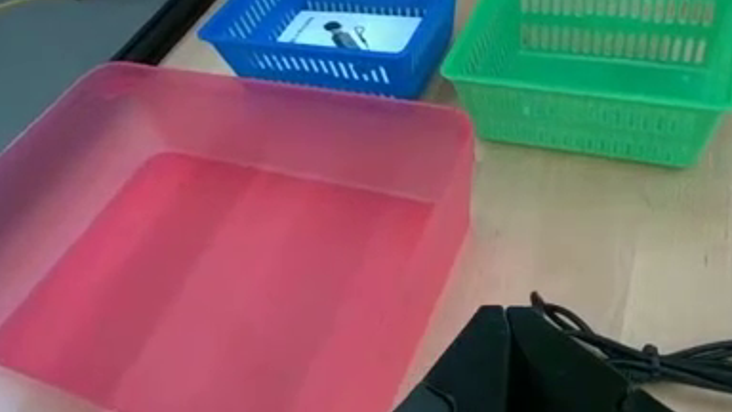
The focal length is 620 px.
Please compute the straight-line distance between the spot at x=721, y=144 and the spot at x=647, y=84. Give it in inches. 2.5 in or so.
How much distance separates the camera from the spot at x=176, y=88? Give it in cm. Somewhere near 39.8 cm.
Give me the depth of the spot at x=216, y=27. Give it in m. 0.431 m from the camera.
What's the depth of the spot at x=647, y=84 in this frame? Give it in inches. It's about 14.9 in away.
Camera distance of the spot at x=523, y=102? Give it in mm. Roughly 329 mm from the viewpoint.
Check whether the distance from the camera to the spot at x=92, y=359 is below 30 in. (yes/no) yes
